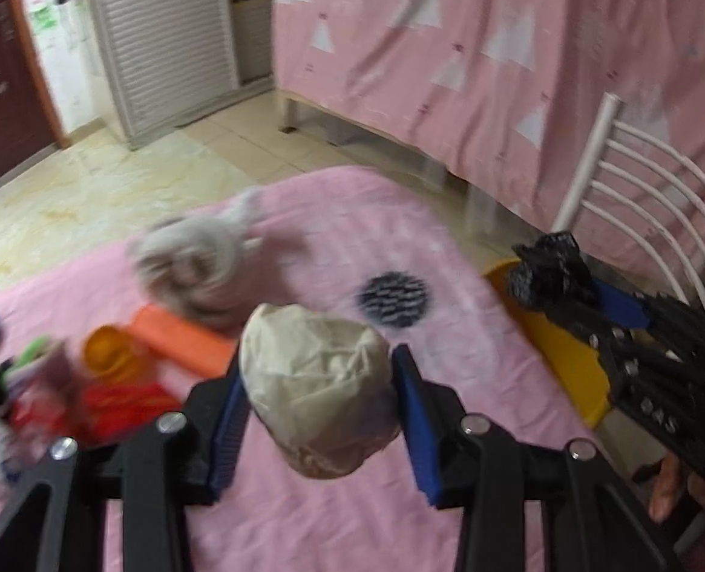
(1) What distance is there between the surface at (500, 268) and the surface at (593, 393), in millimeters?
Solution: 211
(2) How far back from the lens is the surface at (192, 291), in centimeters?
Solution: 21.6
